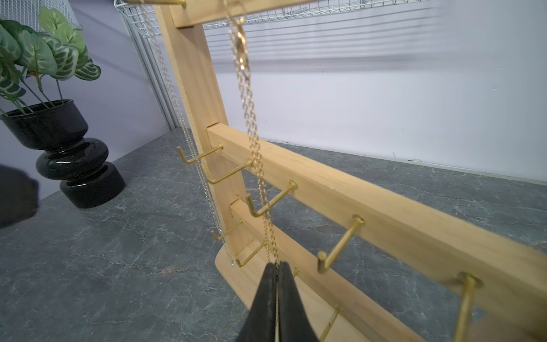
How far is the spot at pixel column 259, row 320 from where the picture was taken?
A. 34 mm
B. 61 mm
B
Distance between the spot at pixel column 389, row 19 and the spot at pixel column 259, row 320 please
A. 452 mm
B. 236 mm
A
What is the depth value of the spot at pixel column 163, row 293?
A. 241 mm
B. 140 mm
C. 416 mm
A
